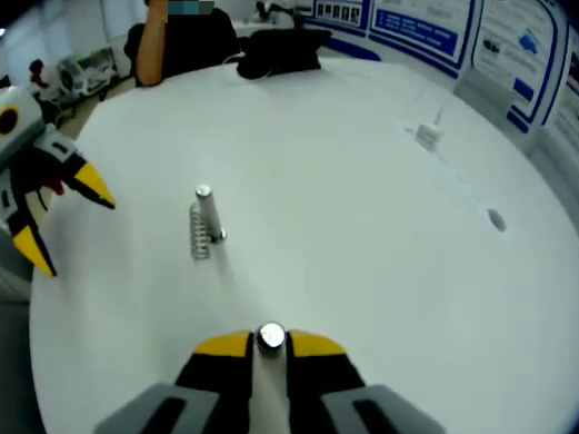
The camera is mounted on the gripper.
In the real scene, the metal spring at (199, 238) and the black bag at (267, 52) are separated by 452 millimeters, point to point.
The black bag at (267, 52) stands 102 millimeters high.
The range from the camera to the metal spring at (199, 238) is 194 millimeters.
